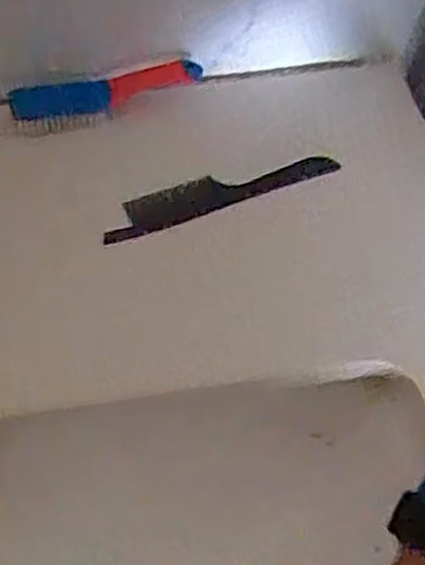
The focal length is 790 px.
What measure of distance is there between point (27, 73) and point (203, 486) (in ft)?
1.223

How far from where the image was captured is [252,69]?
0.706m

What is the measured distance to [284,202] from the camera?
0.632 metres

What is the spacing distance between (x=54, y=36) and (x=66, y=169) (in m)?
0.106

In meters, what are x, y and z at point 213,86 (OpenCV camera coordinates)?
(0.000, -0.170, 0.690)

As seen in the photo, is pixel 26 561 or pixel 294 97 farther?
pixel 294 97

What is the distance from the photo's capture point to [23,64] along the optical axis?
661mm

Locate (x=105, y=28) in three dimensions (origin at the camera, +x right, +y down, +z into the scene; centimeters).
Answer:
(-8.6, -20.3, 63.4)

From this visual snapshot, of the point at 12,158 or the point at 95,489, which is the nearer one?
the point at 95,489

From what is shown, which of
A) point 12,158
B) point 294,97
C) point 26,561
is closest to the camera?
point 26,561

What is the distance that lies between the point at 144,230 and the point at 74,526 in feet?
0.735

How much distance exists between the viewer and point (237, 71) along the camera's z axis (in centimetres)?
70.4

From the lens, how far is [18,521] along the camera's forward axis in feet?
1.821

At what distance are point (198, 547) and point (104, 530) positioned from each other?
72 millimetres

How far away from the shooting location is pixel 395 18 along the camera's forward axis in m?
0.708

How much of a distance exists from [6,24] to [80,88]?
0.244 ft

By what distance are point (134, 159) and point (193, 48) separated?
10.8cm

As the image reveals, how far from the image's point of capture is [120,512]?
574 mm

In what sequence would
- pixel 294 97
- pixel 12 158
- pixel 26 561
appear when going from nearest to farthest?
pixel 26 561 → pixel 12 158 → pixel 294 97

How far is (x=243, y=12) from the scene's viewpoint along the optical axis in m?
0.652

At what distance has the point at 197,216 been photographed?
0.612 meters

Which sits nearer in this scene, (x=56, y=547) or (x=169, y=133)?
(x=56, y=547)

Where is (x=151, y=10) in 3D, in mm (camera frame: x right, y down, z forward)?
(-48, -214, 626)
